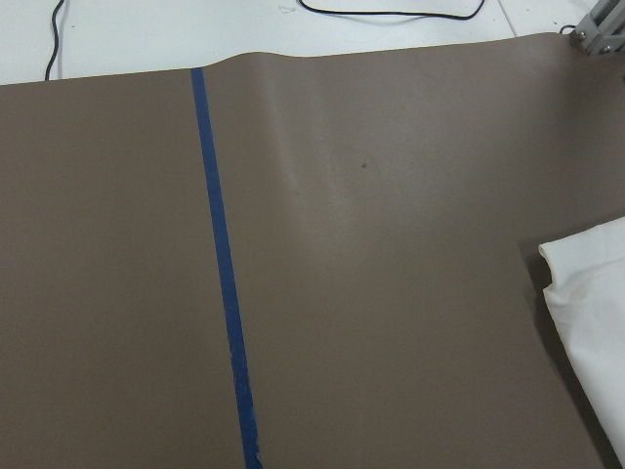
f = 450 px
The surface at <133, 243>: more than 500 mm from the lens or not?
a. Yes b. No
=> b. No
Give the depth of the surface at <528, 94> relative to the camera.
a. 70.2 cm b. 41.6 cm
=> b. 41.6 cm
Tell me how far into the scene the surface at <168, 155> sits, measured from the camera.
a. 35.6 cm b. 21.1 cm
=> a. 35.6 cm
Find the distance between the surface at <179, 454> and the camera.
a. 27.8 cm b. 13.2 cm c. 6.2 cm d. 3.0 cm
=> a. 27.8 cm
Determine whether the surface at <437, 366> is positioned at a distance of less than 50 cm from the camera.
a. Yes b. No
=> a. Yes
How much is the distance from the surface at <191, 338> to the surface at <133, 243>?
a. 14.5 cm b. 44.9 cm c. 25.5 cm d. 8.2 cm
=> d. 8.2 cm
